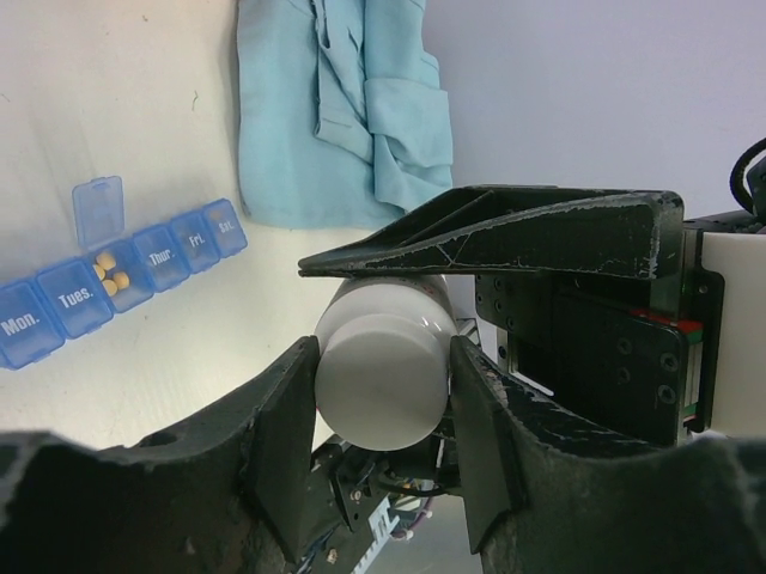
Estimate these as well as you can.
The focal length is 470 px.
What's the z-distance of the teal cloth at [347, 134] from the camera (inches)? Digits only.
19.2
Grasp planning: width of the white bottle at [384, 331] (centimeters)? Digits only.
3.6
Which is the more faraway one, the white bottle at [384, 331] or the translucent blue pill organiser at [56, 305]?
translucent blue pill organiser
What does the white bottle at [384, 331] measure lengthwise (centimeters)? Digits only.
5.4
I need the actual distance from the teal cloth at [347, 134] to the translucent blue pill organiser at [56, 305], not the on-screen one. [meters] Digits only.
0.329
